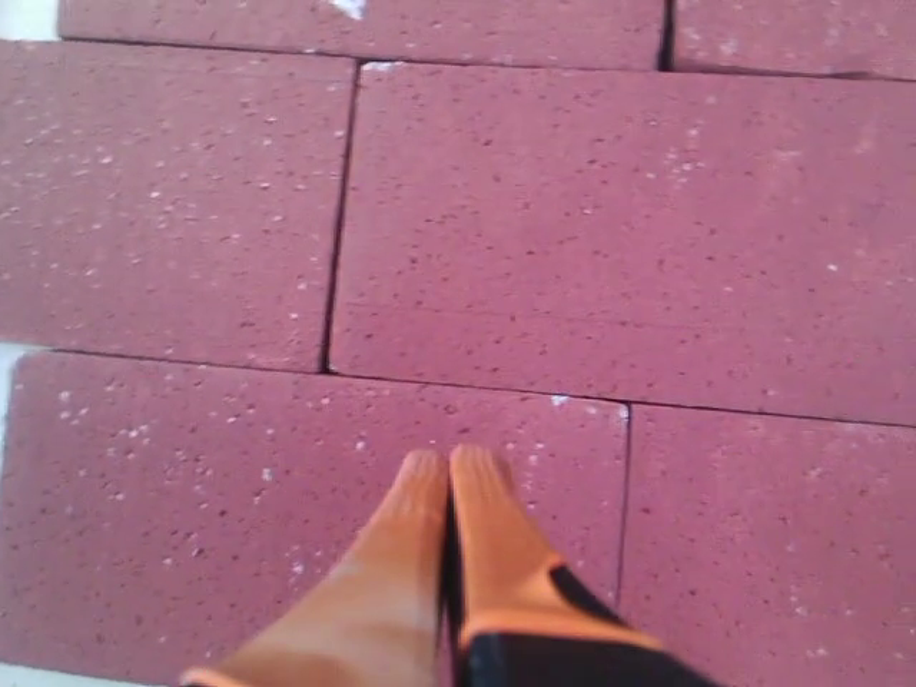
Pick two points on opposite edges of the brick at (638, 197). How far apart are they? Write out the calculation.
True size ≈ 11.7 cm
Endpoints: (622, 399), (648, 75)
Size in pixels = √((648 - 622)² + (399 - 75)²) = 325 px
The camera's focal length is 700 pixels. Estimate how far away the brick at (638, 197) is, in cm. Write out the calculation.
Depth = focal length × true size / size in pixels = 700 × 11.7 / 325 = 25.2 cm
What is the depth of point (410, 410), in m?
0.257
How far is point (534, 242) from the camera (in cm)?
25.7
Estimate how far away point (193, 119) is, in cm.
27.5
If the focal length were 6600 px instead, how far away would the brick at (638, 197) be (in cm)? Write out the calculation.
Depth = focal length × true size / size in pixels = 6600 × 11.7 / 325 = 237.6 cm
